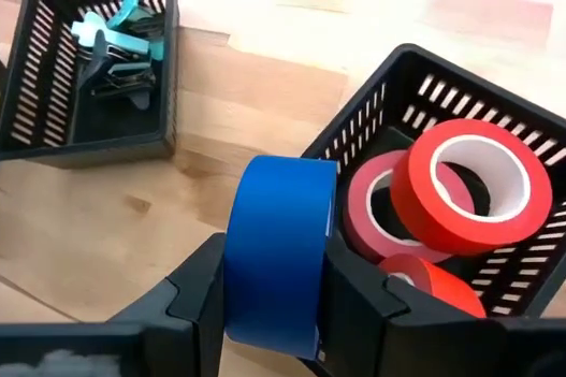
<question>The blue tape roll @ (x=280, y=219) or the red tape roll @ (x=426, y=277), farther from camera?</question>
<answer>The red tape roll is the more distant one.</answer>
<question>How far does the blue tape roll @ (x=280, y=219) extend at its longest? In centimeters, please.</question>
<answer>5.2 cm or so.</answer>
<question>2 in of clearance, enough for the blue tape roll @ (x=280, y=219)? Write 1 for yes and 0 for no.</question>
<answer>1</answer>
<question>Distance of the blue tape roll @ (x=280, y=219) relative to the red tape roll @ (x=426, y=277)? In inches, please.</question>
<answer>I'd say 3.7 in.</answer>
